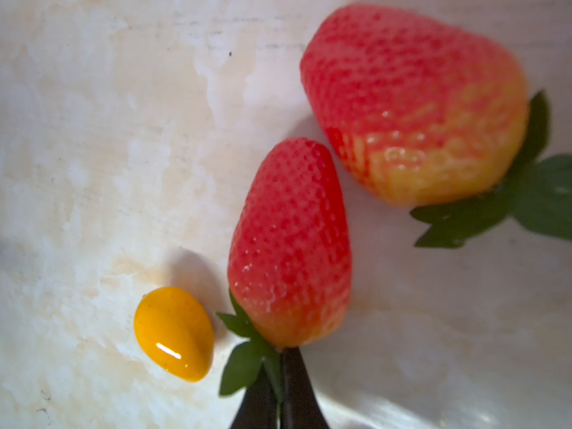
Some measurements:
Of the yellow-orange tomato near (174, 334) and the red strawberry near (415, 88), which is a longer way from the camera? yellow-orange tomato
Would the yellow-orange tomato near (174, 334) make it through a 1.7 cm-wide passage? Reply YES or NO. NO.
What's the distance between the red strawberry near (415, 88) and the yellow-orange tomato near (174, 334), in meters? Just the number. 0.108
